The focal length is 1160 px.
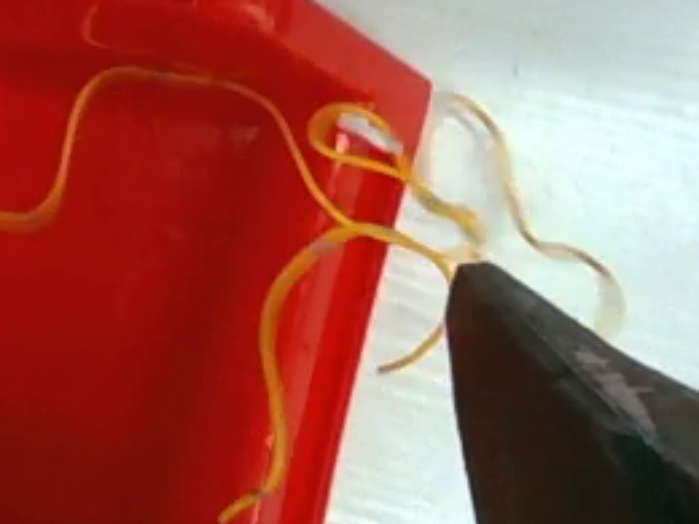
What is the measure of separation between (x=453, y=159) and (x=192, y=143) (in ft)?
0.196

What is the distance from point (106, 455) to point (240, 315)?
0.149 ft

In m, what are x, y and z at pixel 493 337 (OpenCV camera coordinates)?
(0.015, 0.008, 0.128)

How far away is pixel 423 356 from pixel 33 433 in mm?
88

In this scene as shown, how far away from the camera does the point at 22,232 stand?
0.795 feet

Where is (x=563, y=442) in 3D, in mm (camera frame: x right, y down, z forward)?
(18, 15, 105)

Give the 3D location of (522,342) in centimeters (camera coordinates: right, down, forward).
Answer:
(1.6, 0.7, 11.6)

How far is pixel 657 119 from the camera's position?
10.87 inches

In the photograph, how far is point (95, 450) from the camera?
24.9 cm

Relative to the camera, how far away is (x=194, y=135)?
0.814 feet

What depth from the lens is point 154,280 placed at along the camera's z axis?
24.9cm

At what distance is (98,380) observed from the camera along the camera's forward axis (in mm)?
248

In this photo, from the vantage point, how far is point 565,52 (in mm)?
270

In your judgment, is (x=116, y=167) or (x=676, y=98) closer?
(x=116, y=167)

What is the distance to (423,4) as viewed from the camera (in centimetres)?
26.2

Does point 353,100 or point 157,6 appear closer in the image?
point 157,6

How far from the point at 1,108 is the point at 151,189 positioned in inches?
1.44

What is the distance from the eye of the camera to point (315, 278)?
21.6cm

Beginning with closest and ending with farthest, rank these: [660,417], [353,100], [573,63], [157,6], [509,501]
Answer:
[660,417] → [509,501] → [157,6] → [353,100] → [573,63]

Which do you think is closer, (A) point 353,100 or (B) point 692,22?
(A) point 353,100

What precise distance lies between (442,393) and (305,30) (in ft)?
0.360

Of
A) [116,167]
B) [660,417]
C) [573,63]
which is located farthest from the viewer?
[573,63]

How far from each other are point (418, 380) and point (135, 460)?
0.214ft
